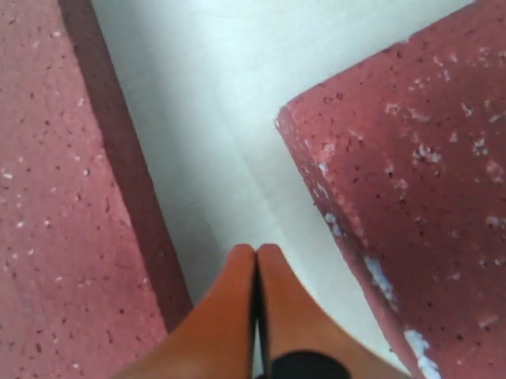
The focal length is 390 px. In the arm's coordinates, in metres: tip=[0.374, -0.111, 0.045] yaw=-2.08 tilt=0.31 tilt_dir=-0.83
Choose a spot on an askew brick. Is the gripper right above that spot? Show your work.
Askew brick: pixel (47, 197)
Going straight down, the gripper lands at: (243, 237)
Error right in the picture: about -0.062 m
Error up in the picture: about 0.024 m
Picture right, in the arm's axes = (cos(yaw), sin(yaw)) = (cos(-2.08), sin(-2.08)) = (-0.487, -0.873)
Picture up, in the arm's axes = (-sin(yaw), cos(yaw)) = (0.873, -0.487)
Move = error right * picture right + error up * picture up = -0.062 * (-0.487, -0.873) + 0.024 * (0.873, -0.487) = (0.051, 0.042) m
Target = tip + move = (0.374, -0.111) + (0.051, 0.042) = (0.425, -0.069) m
Length of the move = sqrt(0.051^2 + 0.042^2) = 0.066 m
Lined up (within 0.02 m)? 0.066 >= 0.02, so no
